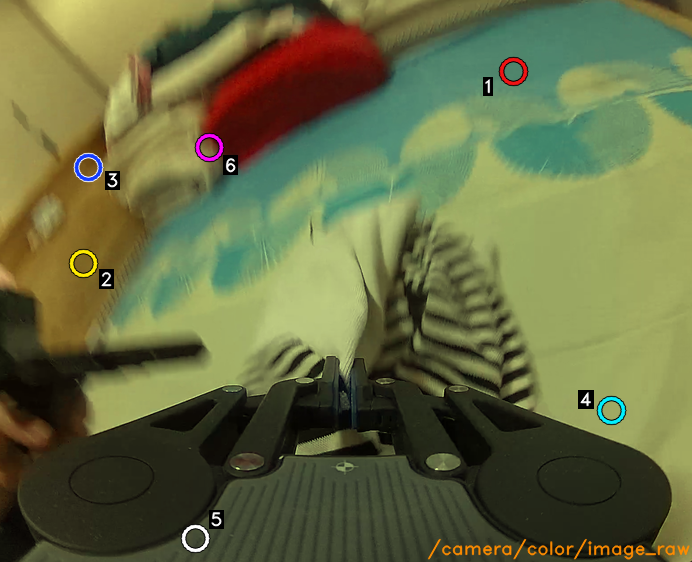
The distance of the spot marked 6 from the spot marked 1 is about 92.0 cm.
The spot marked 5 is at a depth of 3.4 cm.
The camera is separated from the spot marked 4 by 17.2 cm.
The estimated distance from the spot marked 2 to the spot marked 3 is 44.9 cm.
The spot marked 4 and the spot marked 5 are 26.4 cm apart.
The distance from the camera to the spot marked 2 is 104.7 cm.
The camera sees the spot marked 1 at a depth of 49.7 cm.
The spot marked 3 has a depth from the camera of 109.1 cm.
